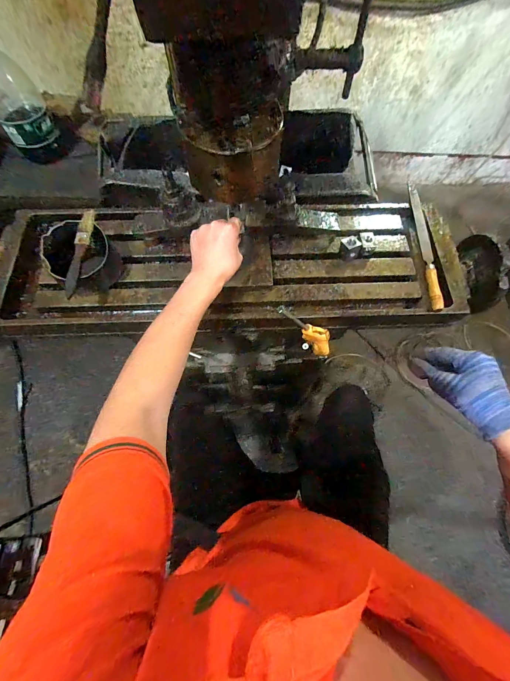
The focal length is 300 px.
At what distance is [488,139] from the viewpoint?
5.030 feet

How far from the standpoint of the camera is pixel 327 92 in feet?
4.40

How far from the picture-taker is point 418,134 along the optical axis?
1521 mm

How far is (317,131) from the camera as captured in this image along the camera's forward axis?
2.202 ft

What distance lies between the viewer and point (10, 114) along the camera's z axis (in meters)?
1.07

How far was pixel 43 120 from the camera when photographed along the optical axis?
1.13 metres

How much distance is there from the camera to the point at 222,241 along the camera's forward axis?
414 mm

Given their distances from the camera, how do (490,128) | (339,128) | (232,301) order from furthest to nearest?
(490,128), (339,128), (232,301)

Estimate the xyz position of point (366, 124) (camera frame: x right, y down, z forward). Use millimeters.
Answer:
(551, -1061, 1464)

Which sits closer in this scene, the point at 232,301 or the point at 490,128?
the point at 232,301

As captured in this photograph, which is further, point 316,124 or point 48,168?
point 48,168

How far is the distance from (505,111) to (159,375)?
79.35 inches

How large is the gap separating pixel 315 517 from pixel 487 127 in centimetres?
200.3

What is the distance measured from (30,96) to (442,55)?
1.62 m

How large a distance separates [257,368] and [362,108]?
1.45 meters

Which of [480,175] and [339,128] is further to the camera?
[480,175]

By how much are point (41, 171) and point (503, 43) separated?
1.93 metres

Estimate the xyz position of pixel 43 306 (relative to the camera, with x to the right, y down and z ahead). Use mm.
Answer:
(-369, -60, 519)

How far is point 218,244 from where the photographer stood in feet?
1.35

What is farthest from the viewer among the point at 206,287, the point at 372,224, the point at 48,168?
the point at 48,168

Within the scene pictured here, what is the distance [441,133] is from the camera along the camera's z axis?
1.53 m

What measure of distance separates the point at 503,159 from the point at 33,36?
231.4 centimetres

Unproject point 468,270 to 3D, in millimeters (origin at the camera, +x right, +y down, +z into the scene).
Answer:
(423, -138, 590)
